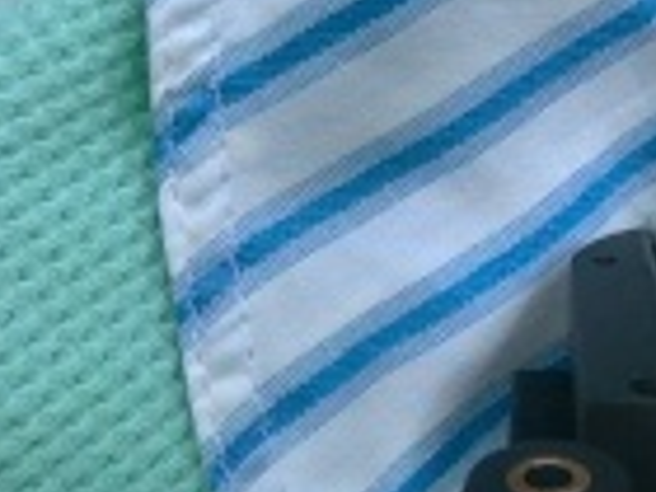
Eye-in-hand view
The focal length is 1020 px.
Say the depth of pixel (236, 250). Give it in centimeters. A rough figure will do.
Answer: 10
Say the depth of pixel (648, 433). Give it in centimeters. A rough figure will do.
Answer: 7
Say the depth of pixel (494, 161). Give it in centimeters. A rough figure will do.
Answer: 9
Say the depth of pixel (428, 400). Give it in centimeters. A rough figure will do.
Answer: 9
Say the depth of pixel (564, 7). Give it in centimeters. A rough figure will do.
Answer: 9
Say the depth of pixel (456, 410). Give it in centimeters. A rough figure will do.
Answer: 9
